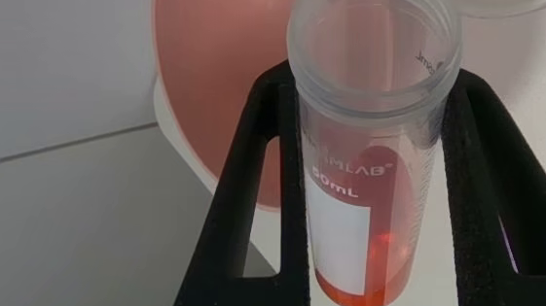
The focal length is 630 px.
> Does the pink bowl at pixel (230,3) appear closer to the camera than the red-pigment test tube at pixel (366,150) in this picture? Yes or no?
no
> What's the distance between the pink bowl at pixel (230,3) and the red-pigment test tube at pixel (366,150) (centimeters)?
About 22.5 centimeters.
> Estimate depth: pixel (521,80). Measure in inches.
That's 10.2 inches.
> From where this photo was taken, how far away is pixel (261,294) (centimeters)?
It's 7.9 centimeters away.
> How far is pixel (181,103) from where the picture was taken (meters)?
Somewhere near 0.322 meters.
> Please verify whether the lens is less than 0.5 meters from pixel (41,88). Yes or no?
yes
